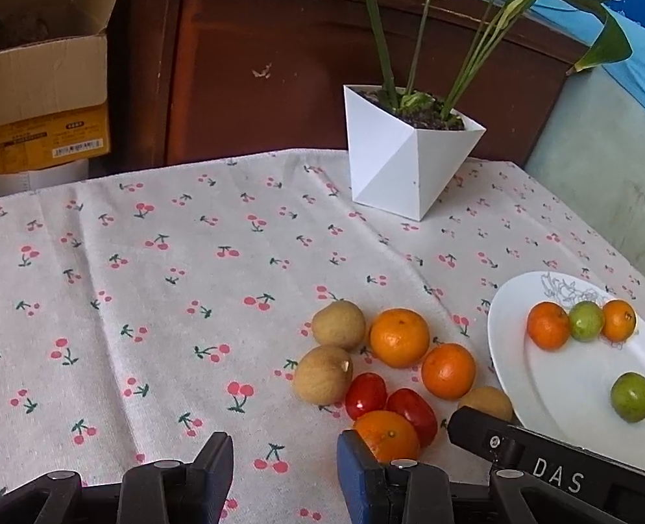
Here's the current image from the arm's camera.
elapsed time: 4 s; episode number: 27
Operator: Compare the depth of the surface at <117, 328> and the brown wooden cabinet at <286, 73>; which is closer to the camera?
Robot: The surface at <117, 328>
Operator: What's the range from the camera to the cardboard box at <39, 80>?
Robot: About 363 mm
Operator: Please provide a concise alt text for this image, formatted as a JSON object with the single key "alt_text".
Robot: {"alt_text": "Fruit and a potted plant on a table covered with a cherry-patterned cloth, with a white plate at the right and black gripper parts in the foreground."}
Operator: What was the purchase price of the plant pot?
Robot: The photo cannot show its price.
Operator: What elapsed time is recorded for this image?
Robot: 4 seconds.
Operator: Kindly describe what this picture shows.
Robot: The picture shows a table with a cherry-patterned cloth holding assorted round fruit, a white plate with more fruit, and a plant in a white faceted pot, with black gripper fingers visible along the bottom edge.
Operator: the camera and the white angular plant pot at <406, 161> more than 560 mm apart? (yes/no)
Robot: No
